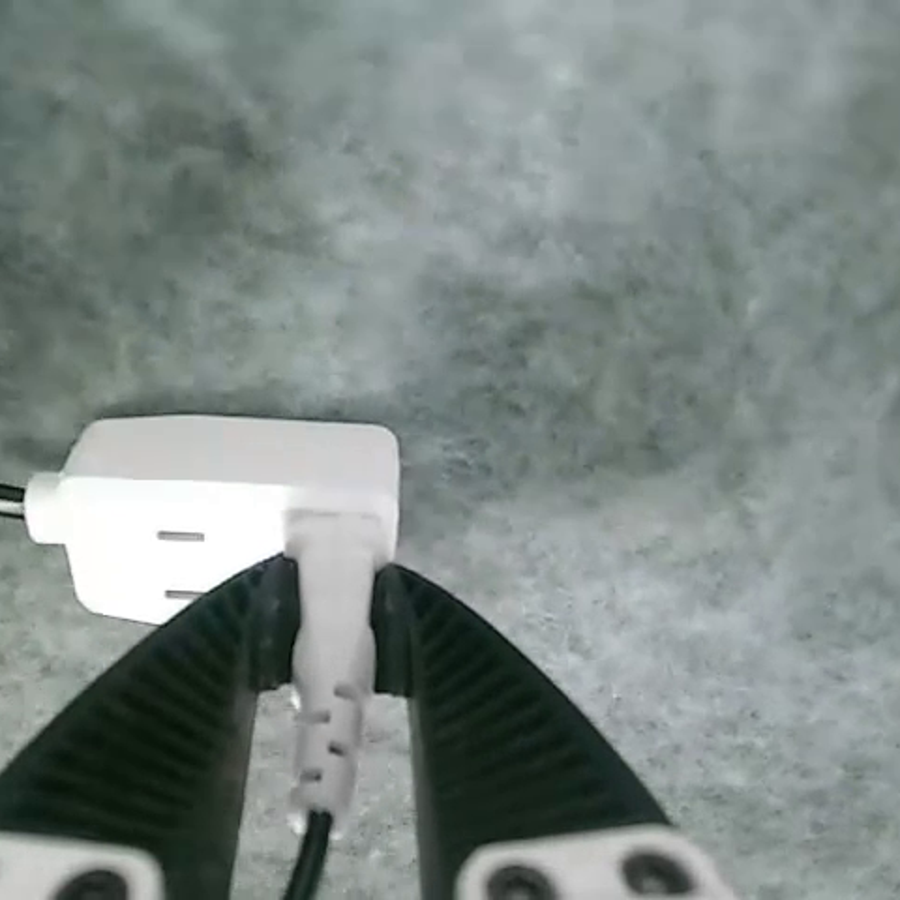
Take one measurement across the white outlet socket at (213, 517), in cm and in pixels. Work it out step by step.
True size ≈ 6.0 cm
Opposite edges: (29, 527), (398, 507)
Size in pixels = √((398 − 29)² + (527 − 507)²) = 370 px
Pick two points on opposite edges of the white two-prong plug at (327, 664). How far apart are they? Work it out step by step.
True size ≈ 1.1 cm
Opposite edges: (293, 664), (372, 664)
Size in pixels = 372 − 293 = 79 px
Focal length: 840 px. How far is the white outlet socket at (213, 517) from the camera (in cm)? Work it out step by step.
Depth = focal length × true size / size in pixels = 840 × 6.0 / 370 = 13.6 cm
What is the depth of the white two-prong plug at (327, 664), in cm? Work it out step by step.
Depth = focal length × true size / size in pixels = 840 × 1.1 / 79 = 11.7 cm
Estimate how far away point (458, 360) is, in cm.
12.6
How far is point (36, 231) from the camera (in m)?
0.118
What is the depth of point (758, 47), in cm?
10.1
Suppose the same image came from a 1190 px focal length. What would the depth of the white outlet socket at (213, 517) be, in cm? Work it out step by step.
Depth = focal length × true size / size in pixels = 1190 × 6.0 / 370 = 19.3 cm
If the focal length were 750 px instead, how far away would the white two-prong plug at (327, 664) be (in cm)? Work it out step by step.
Depth = focal length × true size / size in pixels = 750 × 1.1 / 79 = 10.4 cm
